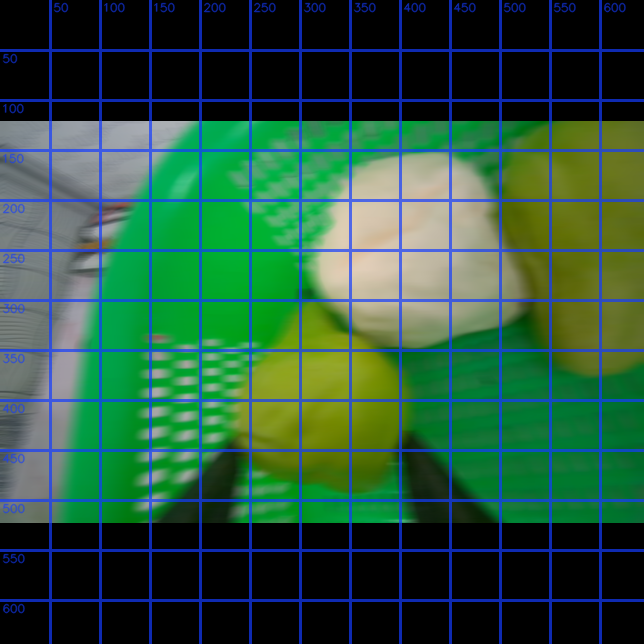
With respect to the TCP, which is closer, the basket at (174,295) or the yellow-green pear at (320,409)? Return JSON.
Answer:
{"value": "yellow-green pear"}
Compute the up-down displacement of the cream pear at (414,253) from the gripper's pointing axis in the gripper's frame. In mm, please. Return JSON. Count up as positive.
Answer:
{"up_mm": 73}
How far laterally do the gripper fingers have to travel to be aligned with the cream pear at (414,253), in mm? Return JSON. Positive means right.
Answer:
{"right_mm": 30}
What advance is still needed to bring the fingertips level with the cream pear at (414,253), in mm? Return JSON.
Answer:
{"value_mm": 10}
